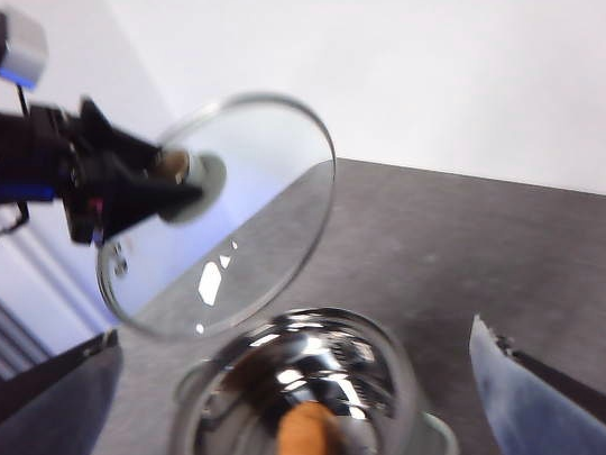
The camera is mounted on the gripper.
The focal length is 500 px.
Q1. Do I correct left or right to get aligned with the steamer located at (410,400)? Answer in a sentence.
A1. The side of the gripper that the steamer located at (410,400) is on is the right.

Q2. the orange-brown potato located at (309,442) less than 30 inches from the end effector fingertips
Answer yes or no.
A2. yes

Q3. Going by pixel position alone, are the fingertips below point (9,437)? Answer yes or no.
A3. No.

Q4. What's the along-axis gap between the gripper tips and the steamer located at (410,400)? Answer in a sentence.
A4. The gripper's remaining advance to be level with the steamer located at (410,400) is 0.225 meters.

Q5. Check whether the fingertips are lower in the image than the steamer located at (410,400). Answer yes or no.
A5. No.

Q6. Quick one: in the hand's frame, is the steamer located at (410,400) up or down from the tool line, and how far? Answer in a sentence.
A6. The up/down move of the end effector in its own frame that lines it up with the steamer located at (410,400) is 0.195 meters down.

